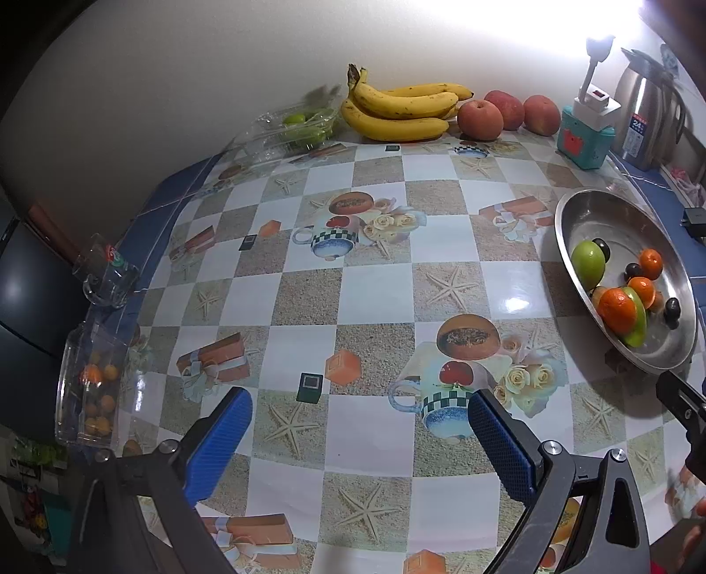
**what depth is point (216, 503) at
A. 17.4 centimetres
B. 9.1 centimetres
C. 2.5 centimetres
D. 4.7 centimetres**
A

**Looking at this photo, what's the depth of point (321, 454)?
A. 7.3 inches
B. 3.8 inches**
A

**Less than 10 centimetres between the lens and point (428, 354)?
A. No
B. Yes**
A

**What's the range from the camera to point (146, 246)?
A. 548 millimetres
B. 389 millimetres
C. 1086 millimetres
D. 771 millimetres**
B

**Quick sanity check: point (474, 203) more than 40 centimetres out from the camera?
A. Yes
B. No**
B

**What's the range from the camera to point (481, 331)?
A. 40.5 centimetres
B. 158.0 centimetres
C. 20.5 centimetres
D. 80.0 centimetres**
C

